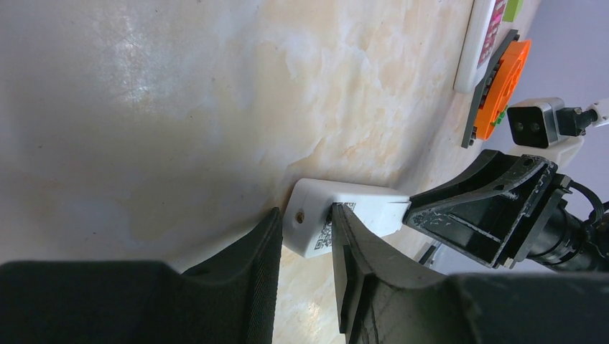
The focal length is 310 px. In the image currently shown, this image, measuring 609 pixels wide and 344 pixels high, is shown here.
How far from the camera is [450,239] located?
0.878 feet

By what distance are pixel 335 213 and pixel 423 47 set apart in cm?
15.0

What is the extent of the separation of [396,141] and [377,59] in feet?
0.291

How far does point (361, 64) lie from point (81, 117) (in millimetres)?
127

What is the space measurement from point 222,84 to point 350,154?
0.107 m

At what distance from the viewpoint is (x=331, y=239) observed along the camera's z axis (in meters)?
0.151

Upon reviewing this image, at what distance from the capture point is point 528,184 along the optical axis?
0.845 feet

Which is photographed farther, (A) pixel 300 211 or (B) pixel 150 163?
(A) pixel 300 211

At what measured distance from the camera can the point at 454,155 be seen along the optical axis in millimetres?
471

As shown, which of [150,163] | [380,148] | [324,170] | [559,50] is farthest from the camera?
[559,50]

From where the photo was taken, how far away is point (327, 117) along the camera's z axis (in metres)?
0.155

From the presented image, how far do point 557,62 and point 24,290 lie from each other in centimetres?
81.6

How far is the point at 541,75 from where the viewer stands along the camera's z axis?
2.079ft

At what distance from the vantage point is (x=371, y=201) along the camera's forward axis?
0.618 feet

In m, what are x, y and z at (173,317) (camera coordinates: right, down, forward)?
(-0.018, 0.019, 0.041)

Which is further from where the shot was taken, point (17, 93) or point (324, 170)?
point (324, 170)

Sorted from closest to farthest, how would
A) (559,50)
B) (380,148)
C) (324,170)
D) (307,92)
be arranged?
(307,92) < (324,170) < (380,148) < (559,50)

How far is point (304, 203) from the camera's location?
0.148m

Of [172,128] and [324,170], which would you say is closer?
[172,128]

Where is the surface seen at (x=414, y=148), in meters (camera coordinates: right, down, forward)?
(0.100, -0.022, 0.294)

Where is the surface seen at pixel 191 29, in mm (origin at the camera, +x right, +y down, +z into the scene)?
(-32, -39, 85)

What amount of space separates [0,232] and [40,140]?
0.023 meters

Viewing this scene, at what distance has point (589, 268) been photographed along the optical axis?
28.3 centimetres
